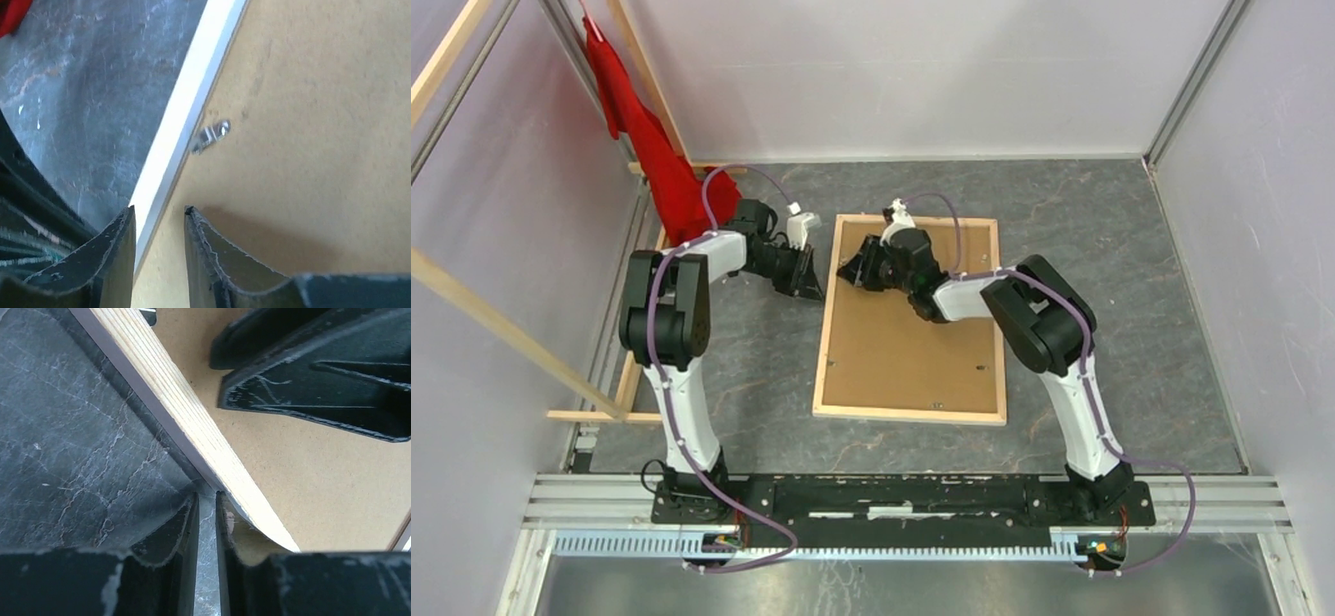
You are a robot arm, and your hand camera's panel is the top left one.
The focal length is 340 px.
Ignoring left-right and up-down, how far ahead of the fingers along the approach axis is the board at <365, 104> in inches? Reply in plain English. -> 0.3 in.
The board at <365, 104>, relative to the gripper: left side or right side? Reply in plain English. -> Pretty sure it's right.
